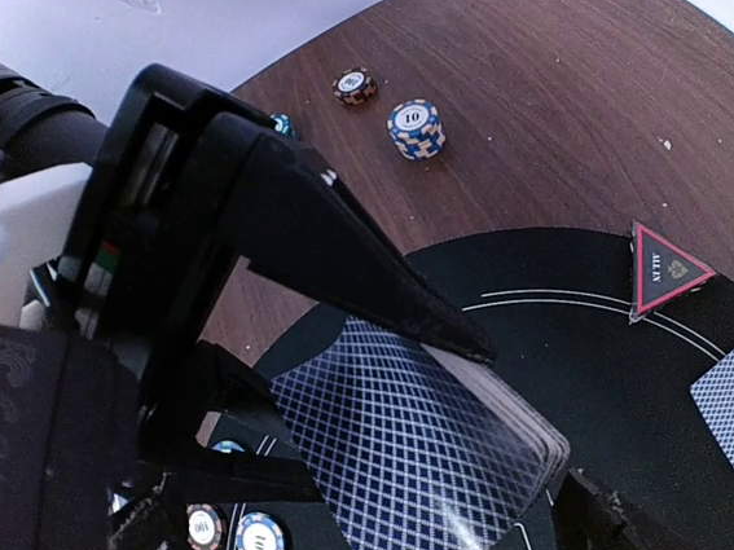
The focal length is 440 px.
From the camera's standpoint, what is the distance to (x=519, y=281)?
10.72 inches

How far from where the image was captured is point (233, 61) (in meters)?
0.494

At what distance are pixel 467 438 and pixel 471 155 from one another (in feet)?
0.891

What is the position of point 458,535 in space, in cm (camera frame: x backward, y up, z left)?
(-8.7, -5.9, -2.1)

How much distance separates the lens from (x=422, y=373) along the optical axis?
110 millimetres

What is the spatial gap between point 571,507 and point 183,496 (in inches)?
3.67

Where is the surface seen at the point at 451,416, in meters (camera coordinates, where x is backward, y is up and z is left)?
(-0.100, -0.034, -0.020)

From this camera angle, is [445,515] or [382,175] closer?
[445,515]

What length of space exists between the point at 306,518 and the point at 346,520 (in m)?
0.191

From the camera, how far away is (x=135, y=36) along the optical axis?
43.0 cm

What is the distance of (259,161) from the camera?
7.1 centimetres

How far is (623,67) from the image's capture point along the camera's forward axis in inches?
12.05

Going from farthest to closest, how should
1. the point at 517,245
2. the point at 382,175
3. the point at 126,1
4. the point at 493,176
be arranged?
the point at 126,1
the point at 382,175
the point at 493,176
the point at 517,245

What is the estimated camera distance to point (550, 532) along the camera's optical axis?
20.5 centimetres

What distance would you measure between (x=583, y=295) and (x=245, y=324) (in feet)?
0.825

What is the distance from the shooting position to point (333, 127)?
39.6 cm

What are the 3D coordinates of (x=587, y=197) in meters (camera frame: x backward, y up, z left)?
(-0.278, 0.054, -0.154)

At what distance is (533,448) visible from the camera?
0.284 feet

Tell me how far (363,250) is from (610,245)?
0.237m

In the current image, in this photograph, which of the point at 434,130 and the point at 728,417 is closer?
the point at 728,417

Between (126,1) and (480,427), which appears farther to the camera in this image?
(126,1)

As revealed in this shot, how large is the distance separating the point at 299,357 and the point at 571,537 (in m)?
0.247

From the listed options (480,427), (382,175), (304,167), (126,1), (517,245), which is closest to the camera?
(304,167)
